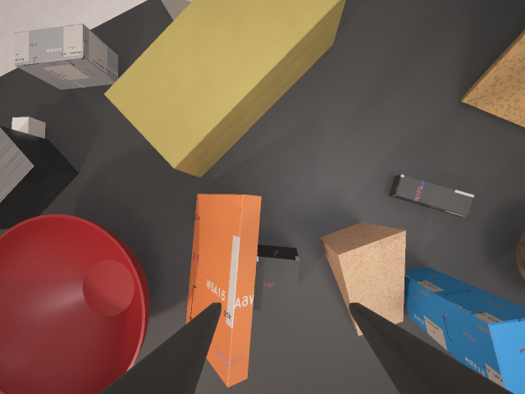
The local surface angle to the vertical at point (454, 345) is 0 deg.
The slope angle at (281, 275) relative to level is 0 deg.
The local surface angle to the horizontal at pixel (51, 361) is 51 deg.
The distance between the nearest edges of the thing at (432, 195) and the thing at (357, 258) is 3.7 centimeters.
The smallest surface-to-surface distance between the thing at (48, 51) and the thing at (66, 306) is 14.7 centimeters.
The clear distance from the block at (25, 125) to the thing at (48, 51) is 4.2 centimeters.
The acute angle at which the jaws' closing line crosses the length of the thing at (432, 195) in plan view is 18 deg.
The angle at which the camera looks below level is 84 deg.
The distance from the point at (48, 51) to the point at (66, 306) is 25.7 centimeters.
